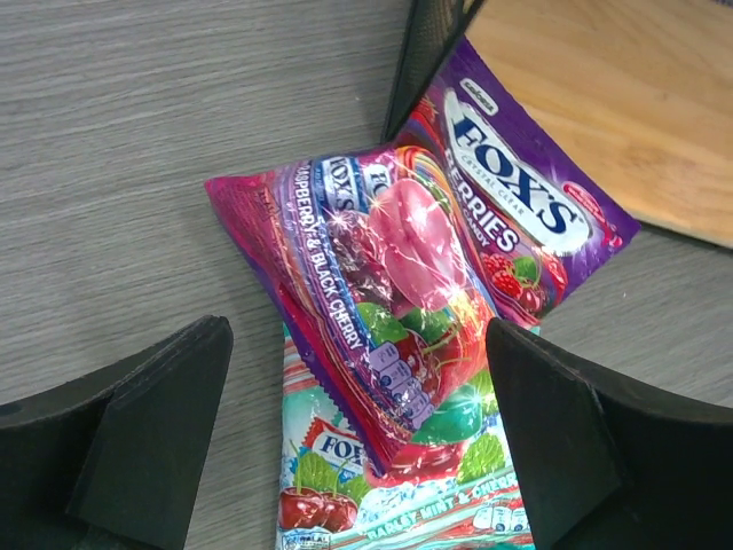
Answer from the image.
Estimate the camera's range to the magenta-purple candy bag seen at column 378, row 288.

0.173 metres

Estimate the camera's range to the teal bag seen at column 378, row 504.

0.194 metres

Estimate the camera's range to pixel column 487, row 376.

0.202 metres

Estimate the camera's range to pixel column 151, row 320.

0.206 metres

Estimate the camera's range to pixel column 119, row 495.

0.083 metres

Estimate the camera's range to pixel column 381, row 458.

0.178 metres

